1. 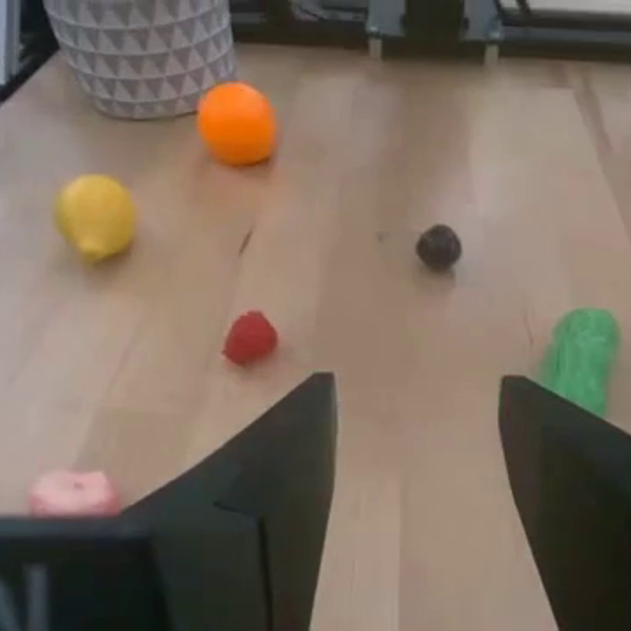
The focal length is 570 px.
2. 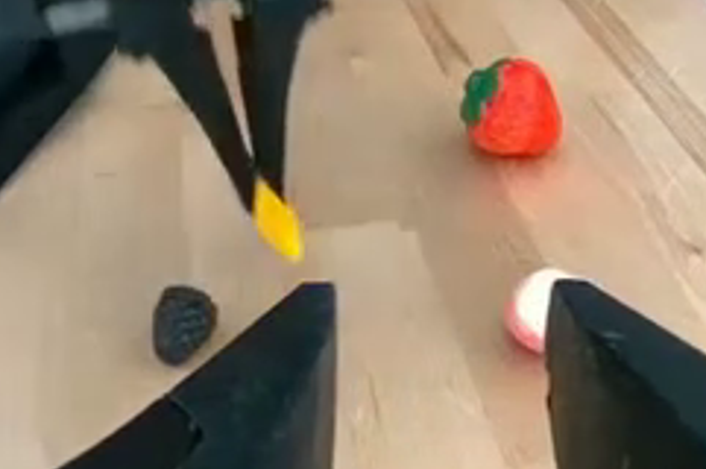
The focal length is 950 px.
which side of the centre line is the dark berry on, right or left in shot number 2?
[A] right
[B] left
[B] left
